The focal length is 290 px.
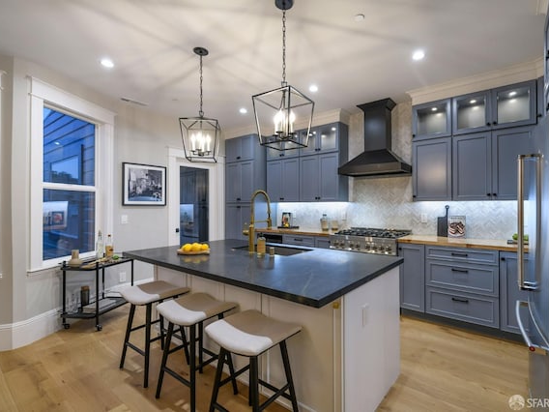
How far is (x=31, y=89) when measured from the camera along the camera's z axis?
286 centimetres

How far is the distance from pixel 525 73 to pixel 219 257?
12.3ft

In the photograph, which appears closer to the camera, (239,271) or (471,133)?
(239,271)

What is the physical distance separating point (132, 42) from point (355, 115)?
338cm

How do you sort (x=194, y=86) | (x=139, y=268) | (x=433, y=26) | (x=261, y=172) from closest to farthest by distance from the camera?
(x=433, y=26) → (x=194, y=86) → (x=139, y=268) → (x=261, y=172)

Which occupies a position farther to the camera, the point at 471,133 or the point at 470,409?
the point at 471,133

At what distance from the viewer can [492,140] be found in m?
3.35

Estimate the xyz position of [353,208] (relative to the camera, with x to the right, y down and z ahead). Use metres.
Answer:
(1.29, 0.04, 4.76)

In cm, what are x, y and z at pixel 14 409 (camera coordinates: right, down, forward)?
(-179, 140, 191)

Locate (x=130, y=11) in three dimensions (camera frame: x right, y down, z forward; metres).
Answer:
(-1.12, -1.52, 2.19)

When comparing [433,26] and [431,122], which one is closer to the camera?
[433,26]

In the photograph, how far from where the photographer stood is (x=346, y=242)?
4.02 m

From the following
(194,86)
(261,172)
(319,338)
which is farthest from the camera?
(261,172)

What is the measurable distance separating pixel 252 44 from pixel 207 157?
1.13m

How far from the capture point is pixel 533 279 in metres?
1.68

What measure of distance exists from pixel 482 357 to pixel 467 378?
502mm

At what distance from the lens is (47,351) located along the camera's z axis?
268cm

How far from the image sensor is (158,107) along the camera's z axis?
172 inches

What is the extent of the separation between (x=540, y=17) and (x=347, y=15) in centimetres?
155

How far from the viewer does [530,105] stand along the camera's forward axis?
317 cm

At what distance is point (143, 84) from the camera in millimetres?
3513

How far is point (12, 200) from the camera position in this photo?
2755 mm

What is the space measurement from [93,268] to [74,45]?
2276 millimetres
